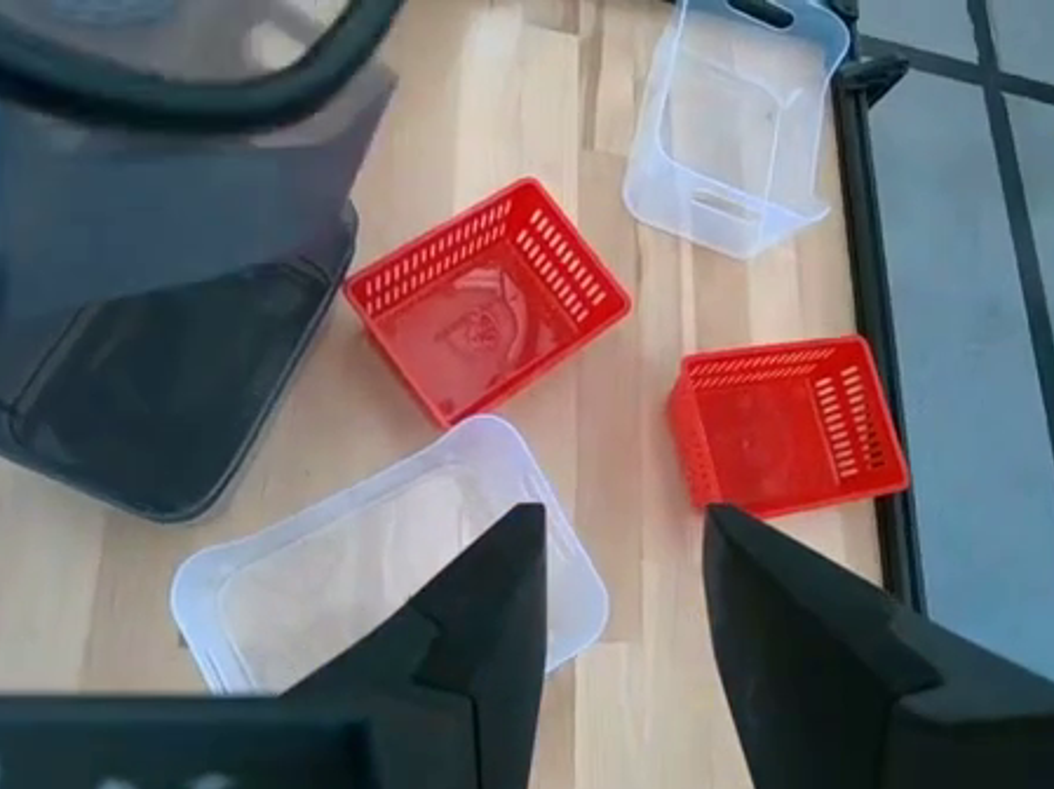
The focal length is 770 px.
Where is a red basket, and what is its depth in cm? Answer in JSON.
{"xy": [489, 297], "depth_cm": 54.8}
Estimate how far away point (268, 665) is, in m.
0.451
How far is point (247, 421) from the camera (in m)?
0.475
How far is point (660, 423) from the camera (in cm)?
55.8
